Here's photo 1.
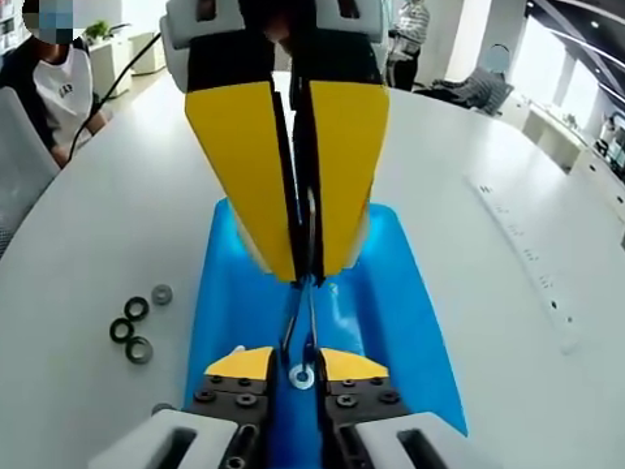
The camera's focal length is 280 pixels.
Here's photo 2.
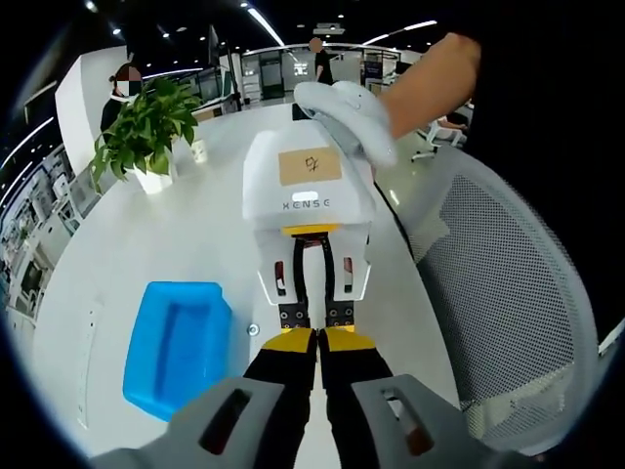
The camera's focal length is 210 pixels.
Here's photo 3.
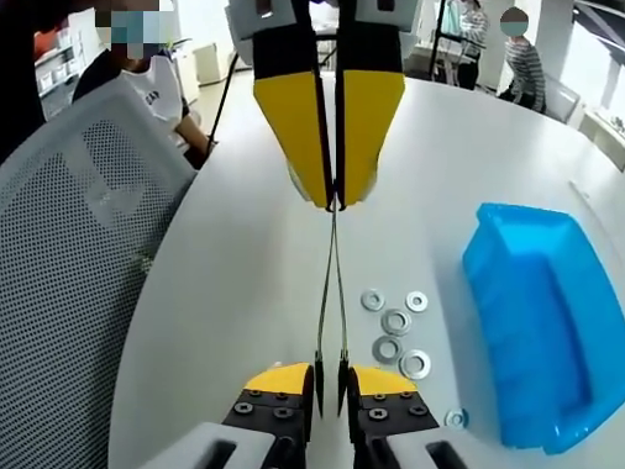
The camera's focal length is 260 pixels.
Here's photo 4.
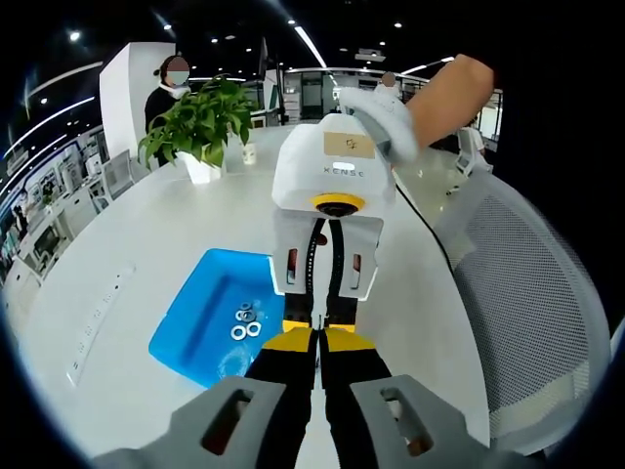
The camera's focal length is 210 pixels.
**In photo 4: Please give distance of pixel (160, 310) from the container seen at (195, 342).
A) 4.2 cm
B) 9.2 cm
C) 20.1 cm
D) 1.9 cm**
B)

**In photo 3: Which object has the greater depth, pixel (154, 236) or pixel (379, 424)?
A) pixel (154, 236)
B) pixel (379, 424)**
A)

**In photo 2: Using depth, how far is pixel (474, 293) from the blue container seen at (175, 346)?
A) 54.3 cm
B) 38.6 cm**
B)

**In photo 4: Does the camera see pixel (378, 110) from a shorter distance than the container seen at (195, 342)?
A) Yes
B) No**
A)

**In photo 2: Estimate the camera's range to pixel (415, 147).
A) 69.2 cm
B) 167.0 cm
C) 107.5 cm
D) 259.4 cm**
D)

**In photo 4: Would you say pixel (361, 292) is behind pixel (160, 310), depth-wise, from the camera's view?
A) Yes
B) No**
B)

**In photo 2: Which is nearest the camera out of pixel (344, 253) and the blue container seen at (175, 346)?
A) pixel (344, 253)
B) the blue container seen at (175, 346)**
A)

